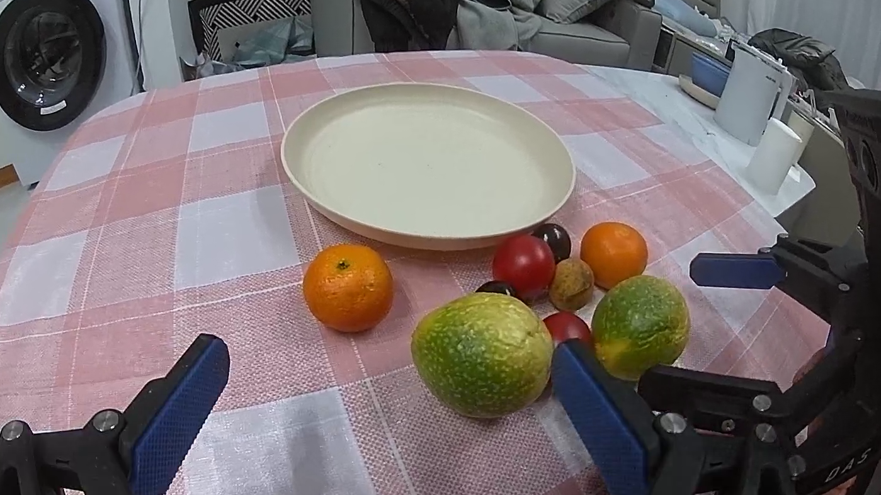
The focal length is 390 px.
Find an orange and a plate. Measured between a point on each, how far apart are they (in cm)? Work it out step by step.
Orange: pixel (348, 296), depth ≈ 15.3 cm
Plate: pixel (429, 99), depth ≈ 32.1 cm
Gap in the image plane ≈ 14.6 cm
Depth gap = 32.1 - 15.3 = 16.8 cm
Straight-line distance = √(gap in the image plane² + depth gap²) = √(14.6² + 16.8²) = 22.3 cm
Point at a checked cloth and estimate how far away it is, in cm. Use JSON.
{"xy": [104, 235], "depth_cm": 20.8}
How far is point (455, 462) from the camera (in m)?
0.126
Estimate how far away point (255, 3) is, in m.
1.364
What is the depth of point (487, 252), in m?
0.210
